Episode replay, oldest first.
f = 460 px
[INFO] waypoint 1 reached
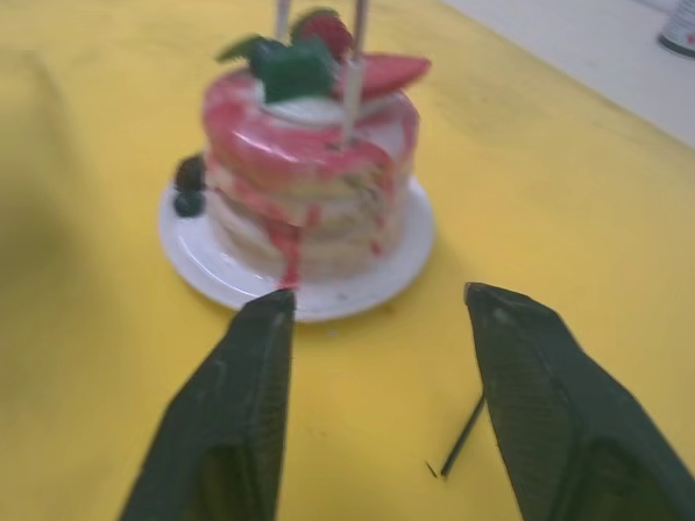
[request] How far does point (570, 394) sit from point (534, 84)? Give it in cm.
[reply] 34.7cm
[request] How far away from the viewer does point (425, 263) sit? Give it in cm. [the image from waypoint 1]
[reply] 20.8cm
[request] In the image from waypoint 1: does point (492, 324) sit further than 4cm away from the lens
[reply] Yes
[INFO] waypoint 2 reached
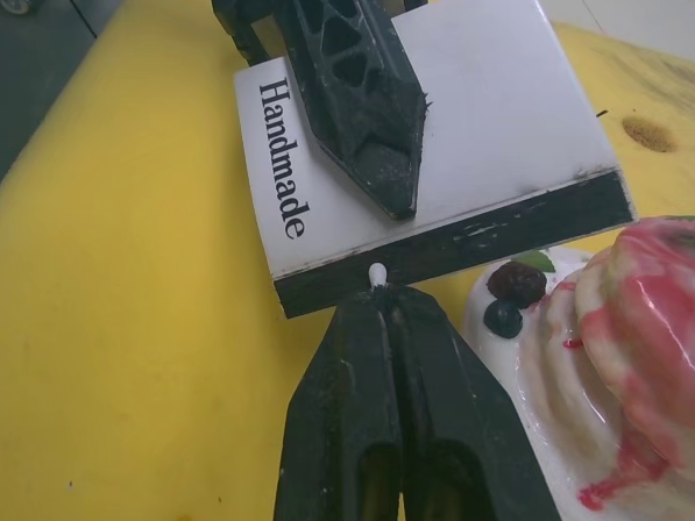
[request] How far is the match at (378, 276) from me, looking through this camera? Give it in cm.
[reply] 10.3cm
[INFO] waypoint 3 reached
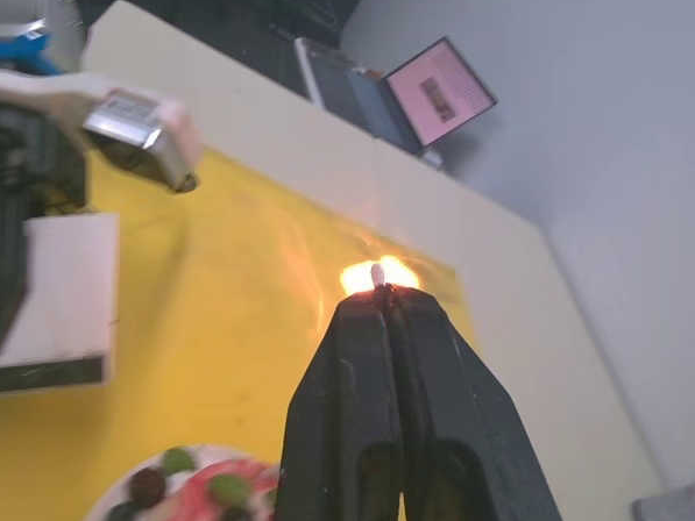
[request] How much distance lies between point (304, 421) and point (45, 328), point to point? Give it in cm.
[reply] 16.9cm
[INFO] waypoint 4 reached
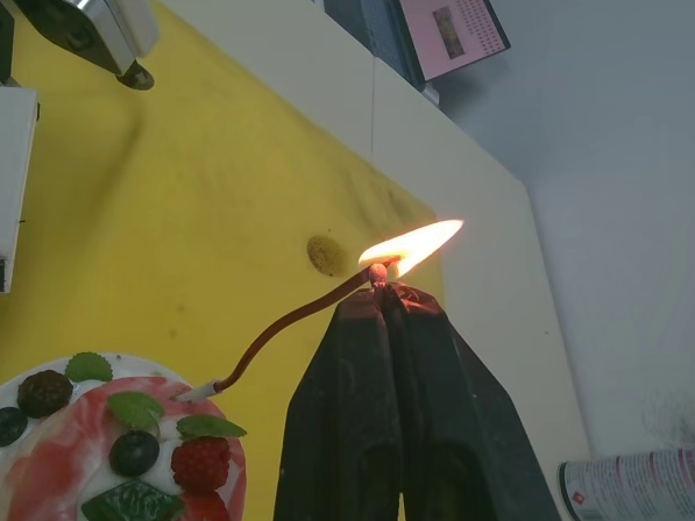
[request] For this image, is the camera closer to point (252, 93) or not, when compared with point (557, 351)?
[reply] Yes
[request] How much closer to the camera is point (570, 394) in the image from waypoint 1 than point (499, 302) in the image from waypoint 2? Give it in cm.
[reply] 11.3cm
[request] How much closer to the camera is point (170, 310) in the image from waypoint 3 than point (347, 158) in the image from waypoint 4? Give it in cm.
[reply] 15.1cm
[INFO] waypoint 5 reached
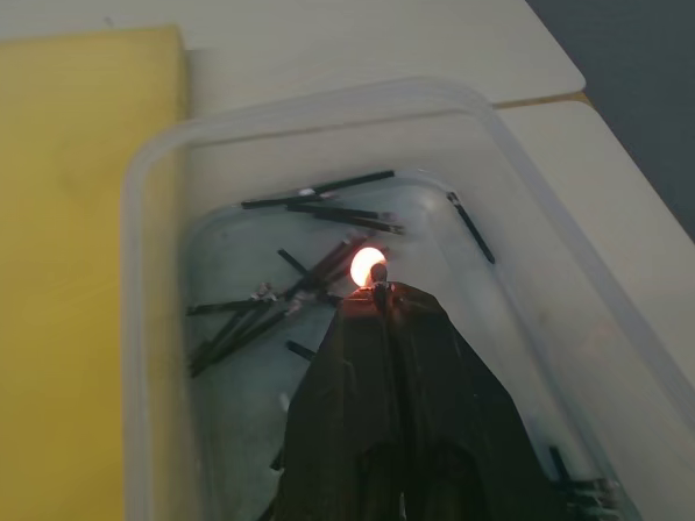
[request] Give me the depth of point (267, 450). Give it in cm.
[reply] 16.1cm
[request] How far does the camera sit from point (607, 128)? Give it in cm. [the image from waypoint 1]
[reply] 31.7cm
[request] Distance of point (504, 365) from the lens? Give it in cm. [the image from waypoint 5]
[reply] 18.5cm
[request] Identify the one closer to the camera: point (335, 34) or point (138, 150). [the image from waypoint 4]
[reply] Point (138, 150)
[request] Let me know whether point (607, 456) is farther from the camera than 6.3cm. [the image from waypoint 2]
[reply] Yes
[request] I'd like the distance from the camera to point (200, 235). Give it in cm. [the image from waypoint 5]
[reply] 19.9cm
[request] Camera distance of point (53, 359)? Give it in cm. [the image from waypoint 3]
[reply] 18.2cm
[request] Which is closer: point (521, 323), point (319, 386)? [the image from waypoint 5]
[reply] Point (319, 386)
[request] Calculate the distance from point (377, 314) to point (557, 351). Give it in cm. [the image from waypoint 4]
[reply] 62.4cm
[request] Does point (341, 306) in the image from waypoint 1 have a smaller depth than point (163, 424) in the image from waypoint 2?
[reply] No
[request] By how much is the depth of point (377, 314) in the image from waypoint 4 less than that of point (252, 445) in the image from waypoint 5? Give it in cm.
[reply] 8.1cm
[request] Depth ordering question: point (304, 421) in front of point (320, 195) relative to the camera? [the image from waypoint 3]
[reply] Yes
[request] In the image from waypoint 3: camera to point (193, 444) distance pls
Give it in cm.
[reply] 27.1cm
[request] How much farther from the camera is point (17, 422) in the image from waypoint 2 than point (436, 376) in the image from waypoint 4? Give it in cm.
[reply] 5.4cm
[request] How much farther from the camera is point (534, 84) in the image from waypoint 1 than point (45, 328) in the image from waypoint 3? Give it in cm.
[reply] 16.6cm
